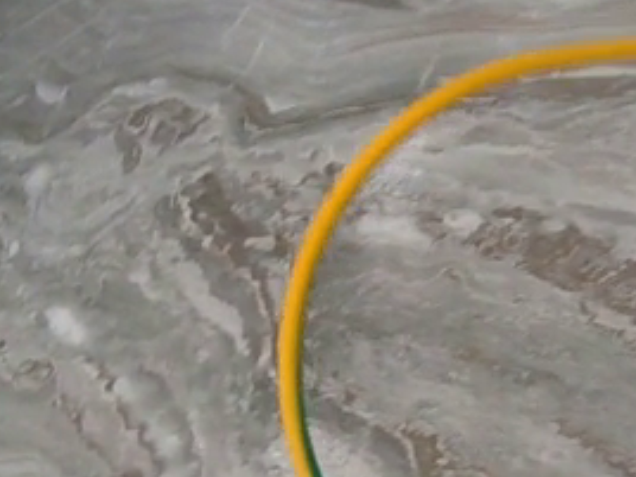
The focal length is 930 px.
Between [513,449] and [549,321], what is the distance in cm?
5.2

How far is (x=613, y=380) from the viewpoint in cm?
30.4

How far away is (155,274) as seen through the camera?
1.432ft

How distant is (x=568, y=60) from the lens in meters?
0.40

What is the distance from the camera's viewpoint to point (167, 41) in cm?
55.3

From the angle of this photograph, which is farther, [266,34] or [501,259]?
[266,34]

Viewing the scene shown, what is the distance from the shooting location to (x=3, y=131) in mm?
564

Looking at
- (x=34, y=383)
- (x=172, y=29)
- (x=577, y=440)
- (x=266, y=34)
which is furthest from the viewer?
(x=172, y=29)

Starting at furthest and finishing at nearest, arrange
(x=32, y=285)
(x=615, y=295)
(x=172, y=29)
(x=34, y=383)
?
(x=172, y=29)
(x=32, y=285)
(x=34, y=383)
(x=615, y=295)

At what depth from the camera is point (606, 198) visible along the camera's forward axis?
1.163ft

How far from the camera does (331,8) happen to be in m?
0.51

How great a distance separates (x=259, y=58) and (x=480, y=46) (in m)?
0.12

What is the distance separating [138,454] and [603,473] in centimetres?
18.5

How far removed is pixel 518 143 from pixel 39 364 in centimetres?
23.1

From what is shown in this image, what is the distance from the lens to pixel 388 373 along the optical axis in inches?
13.68

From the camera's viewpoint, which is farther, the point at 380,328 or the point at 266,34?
the point at 266,34

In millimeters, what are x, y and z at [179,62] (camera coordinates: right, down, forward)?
(-72, -93, 535)

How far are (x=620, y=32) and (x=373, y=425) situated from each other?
0.21m

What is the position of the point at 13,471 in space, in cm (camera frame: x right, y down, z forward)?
(-12.3, 9.6, 39.8)

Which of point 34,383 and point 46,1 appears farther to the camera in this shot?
point 46,1

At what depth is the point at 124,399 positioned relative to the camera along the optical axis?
0.40m

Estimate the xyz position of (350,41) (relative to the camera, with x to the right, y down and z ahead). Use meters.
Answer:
(0.018, -0.098, 0.486)

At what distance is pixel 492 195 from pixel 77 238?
20.9 centimetres
